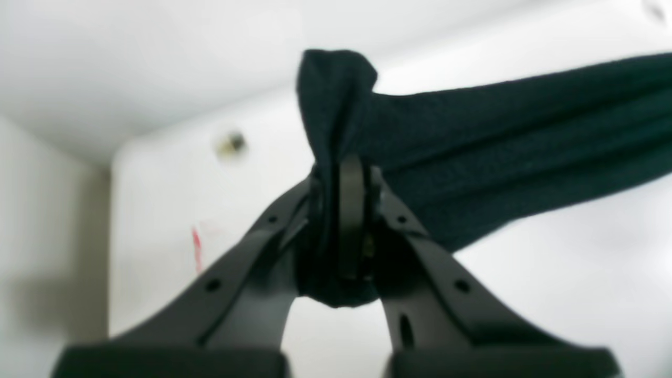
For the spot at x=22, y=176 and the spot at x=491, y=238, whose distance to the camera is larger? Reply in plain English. Of the spot at x=22, y=176 and the spot at x=491, y=238, the more distant from the viewpoint is the spot at x=22, y=176.
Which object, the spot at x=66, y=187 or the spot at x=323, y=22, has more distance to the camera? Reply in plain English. Seen from the camera, of the spot at x=66, y=187 and the spot at x=323, y=22 the further one is the spot at x=66, y=187.
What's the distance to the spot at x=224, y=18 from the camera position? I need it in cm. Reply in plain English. The range from the camera to the spot at x=224, y=18 is 43.6 centimetres.
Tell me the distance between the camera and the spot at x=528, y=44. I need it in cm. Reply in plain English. The range from the camera to the spot at x=528, y=44 is 45.3 centimetres.
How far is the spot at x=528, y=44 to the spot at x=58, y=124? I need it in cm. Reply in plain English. Going straight from the spot at x=528, y=44 to the spot at x=58, y=124 covers 84.4 centimetres.
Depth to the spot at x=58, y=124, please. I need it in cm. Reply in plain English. The spot at x=58, y=124 lies at roughly 52.8 centimetres from the camera.
